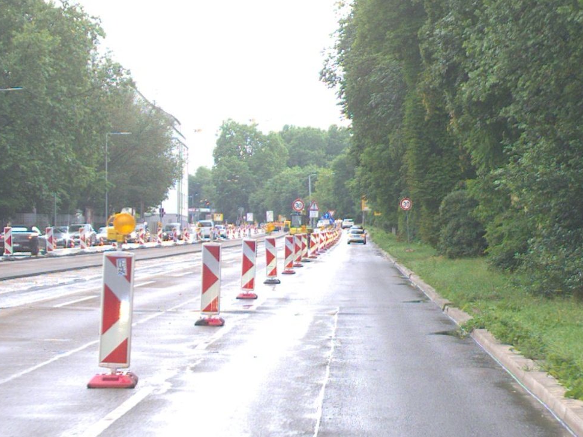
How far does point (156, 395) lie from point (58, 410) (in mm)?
1577

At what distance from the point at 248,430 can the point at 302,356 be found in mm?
8388

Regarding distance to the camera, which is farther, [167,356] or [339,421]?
[167,356]

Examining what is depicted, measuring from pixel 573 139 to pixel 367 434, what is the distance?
67.7 ft

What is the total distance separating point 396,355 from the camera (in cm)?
2390

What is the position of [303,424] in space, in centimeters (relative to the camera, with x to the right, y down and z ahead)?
(9, 154, 1547)

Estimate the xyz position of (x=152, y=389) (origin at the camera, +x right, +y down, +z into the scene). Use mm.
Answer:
(-1305, 1603, 19349)

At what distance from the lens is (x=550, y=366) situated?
20.2 metres

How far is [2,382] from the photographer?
63.1ft

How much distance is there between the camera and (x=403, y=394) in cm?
1839

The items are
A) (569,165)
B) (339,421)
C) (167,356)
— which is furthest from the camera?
(569,165)

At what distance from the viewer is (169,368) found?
2138 centimetres

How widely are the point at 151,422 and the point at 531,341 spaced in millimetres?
9160

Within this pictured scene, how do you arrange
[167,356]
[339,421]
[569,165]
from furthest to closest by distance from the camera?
[569,165], [167,356], [339,421]

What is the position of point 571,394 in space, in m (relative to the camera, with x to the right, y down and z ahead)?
(2.36, 1.47, 17.22)

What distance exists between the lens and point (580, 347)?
68.6ft

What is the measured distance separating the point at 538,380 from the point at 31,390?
4929mm

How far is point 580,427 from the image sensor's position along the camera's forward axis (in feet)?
50.2

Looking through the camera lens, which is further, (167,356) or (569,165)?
(569,165)

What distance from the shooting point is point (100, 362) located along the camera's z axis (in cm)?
2208

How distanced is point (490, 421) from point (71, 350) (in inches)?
360

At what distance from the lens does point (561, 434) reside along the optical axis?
15114mm
